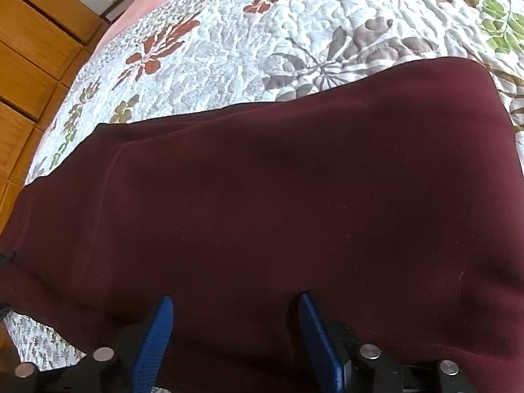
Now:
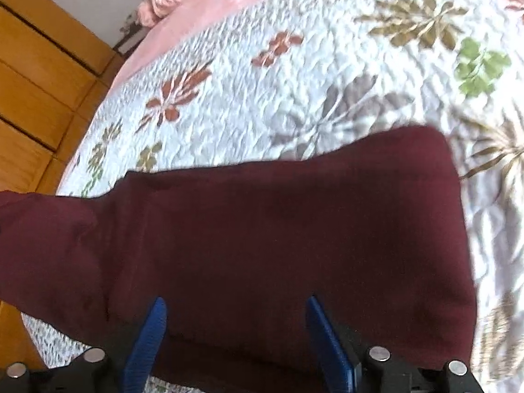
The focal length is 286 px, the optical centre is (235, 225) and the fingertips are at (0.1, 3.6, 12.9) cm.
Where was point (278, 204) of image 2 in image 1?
[279, 151]
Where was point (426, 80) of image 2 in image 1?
[449, 30]
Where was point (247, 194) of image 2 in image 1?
[239, 138]
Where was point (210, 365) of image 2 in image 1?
[185, 363]
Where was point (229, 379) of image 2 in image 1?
[208, 380]
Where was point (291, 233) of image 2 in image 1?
[294, 186]
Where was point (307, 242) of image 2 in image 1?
[318, 199]
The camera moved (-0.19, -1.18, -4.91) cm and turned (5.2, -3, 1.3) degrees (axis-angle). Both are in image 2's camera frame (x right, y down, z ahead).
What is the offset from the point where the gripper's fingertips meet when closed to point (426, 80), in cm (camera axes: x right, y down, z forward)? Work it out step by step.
Same point in image 1: (449, 30)
Lens distortion: too large to triangulate
Estimated depth ≈ 17.9 cm
Right of the camera ≈ 16.2 cm
Down from the camera ≈ -12.3 cm
From the fingertips = (right, down, depth) − fingertips = (16.2, -12.3, 17.9) − (0.1, 3.6, 12.9) = (16.1, -15.9, 5.0) cm
Between the fingers? no
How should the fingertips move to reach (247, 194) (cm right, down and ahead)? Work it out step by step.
Same point in image 1: (239, 138)
Lens distortion: too large to triangulate
Estimated depth ≈ 20.1 cm
Right of the camera = (x − centre x) × depth / focal length = (247 − 235) × 20.1 / 286 = 0.8 cm
Down from the camera = (y − centre y) × depth / focal length = (194 − 225) × 20.1 / 286 = -2.2 cm
From the fingertips = (right, down, depth) − fingertips = (0.8, -2.2, 20.1) − (0.1, 3.6, 12.9) = (0.7, -5.8, 7.2) cm
Between the fingers? no
